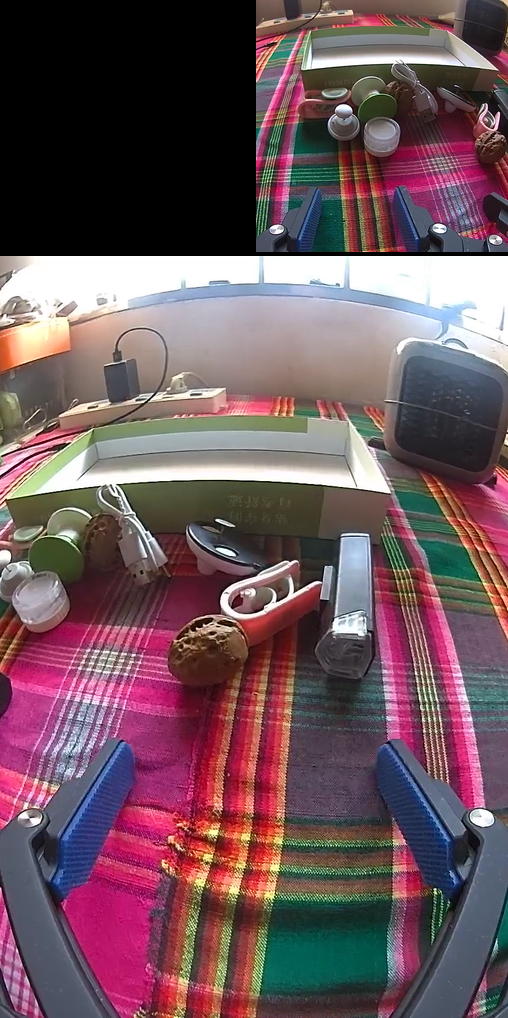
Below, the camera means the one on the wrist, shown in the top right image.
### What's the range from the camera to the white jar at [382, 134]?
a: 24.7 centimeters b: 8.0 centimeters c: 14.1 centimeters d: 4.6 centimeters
c

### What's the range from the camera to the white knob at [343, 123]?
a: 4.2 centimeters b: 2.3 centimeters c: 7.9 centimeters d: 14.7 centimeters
d

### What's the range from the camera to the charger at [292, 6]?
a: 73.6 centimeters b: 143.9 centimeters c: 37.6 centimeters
c

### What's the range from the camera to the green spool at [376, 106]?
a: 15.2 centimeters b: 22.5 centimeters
a

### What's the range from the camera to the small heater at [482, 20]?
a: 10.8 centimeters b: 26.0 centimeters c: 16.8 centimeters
b

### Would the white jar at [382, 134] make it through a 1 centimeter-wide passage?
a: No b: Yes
a

